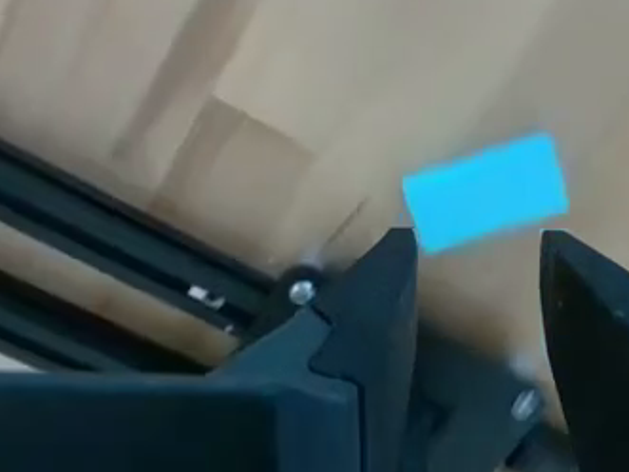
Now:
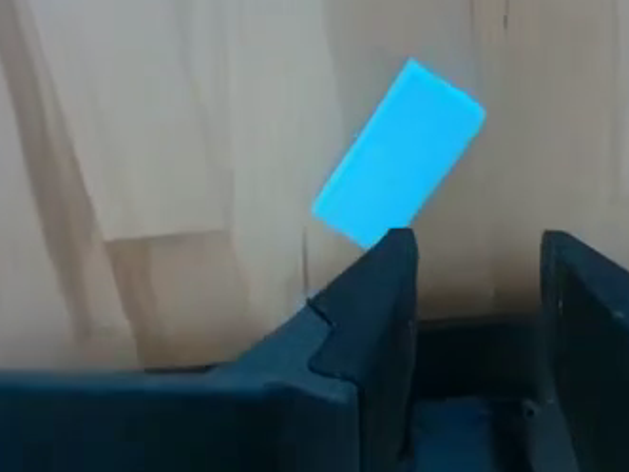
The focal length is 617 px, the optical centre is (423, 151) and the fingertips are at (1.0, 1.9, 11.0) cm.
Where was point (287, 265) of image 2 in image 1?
[331, 216]
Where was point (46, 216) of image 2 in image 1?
[180, 46]
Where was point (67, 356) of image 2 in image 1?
[92, 158]
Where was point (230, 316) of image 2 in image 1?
[256, 225]
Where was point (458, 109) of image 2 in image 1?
[550, 188]
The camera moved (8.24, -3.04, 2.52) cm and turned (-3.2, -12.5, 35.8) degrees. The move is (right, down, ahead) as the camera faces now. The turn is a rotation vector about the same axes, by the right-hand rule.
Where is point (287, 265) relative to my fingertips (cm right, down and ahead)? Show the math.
In image 1: (331, 216)
Lens distortion: small
With the camera's turn undone = (331, 216) rotated by (3.2, 12.5, -35.8) degrees = (503, 184)
Parallax in x = 503 - 287 = 216 px
Pixels from centre = 503 - 423 = 80 px
Depth = (focal length × move right - pixels from centre × move ahead) / parallax = (617 × 8.24 - 80 × 2.52) / 216 = (5084.08 - 201.6) / 216 = 4882.48 / 216 = 22.6 cm
Right of the camera = (x - centre x) × depth / focal length = (287 - 423) × 22.6 / 617 = -5.0 cm
Down from the camera = (y - centre y) × depth / focal length = (265 - 151) × 22.6 / 617 = 4.2 cm
Offset = (right, down, depth) - fingertips = (-5.0, 4.2, 22.6) - (1.0, 1.9, 11.0) = (-6.0, 2.3, 11.6) cm
Between the fingers? no
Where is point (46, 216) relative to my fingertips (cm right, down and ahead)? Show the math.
In image 1: (180, 46)
Lens distortion: small
With the camera's turn undone = (180, 46) rotated by (3.2, 12.5, -35.8) degrees = (293, 134)
Parallax in x = 293 - 46 = 247 px
Pixels from centre = 293 - 423 = -130 px
Depth = (focal length × move right - pixels from centre × move ahead) / parallax = (617 × 8.24 - (-130) × 2.52) / 247 = (5084.08 - (-327.6)) / 247 = 5411.68 / 247 = 21.9 cm
Right of the camera = (x - centre x) × depth / focal length = (46 - 423) × 21.9 / 617 = -13.4 cm
Down from the camera = (y - centre y) × depth / focal length = (216 - 151) × 21.9 / 617 = 2.3 cm
Offset = (right, down, depth) - fingertips = (-13.4, 2.3, 21.9) - (1.0, 1.9, 11.0) = (-14.4, 0.4, 10.9) cm
Between the fingers? no
